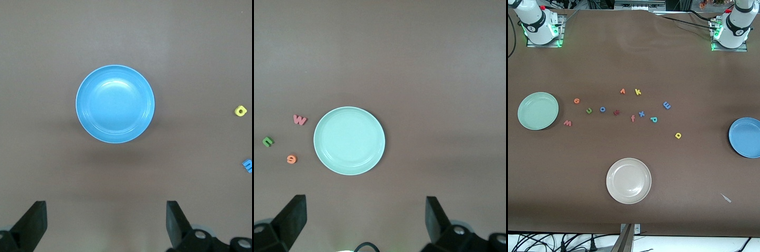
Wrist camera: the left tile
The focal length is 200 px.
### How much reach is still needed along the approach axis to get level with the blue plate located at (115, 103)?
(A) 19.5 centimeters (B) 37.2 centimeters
(B)

